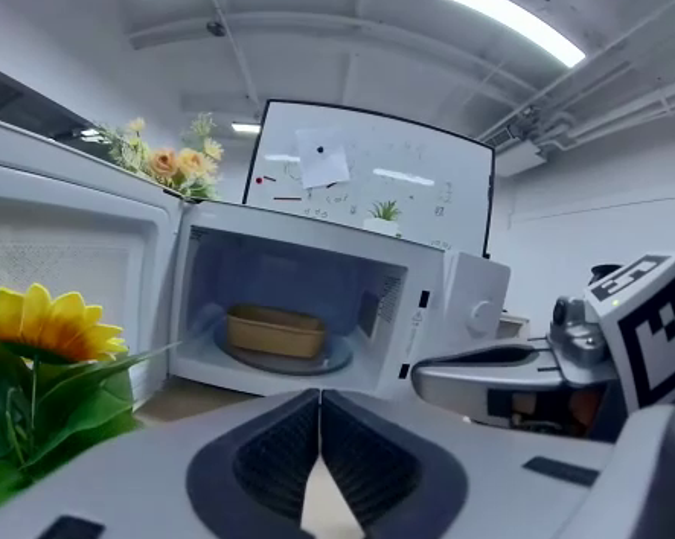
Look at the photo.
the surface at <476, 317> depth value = 26.4 cm.
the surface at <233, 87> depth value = 284.7 cm.
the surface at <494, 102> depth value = 247.9 cm.
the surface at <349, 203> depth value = 103.0 cm.
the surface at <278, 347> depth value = 33.5 cm.
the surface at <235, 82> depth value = 274.5 cm.
